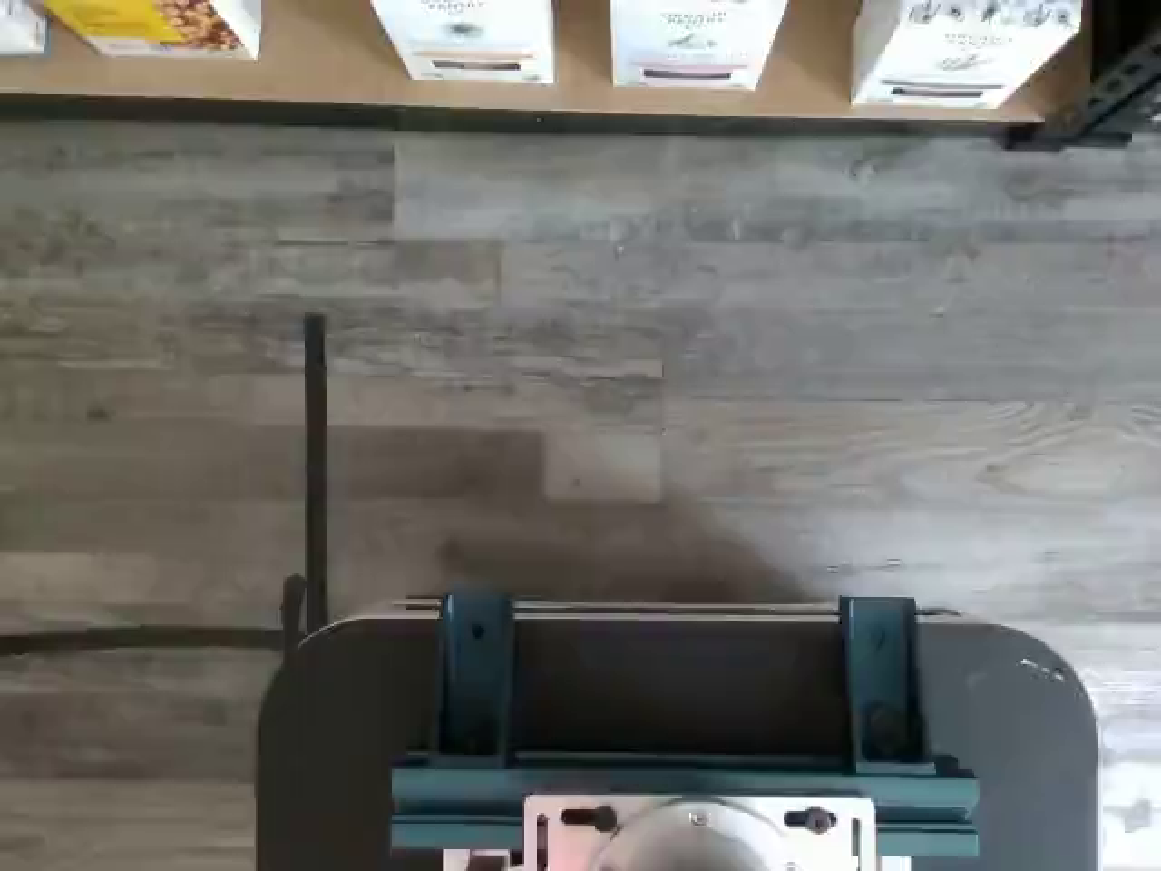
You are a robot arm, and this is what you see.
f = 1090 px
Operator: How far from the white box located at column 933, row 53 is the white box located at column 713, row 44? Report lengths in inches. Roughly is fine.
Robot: 6 inches
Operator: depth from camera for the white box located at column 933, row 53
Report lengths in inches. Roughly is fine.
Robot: 31 inches
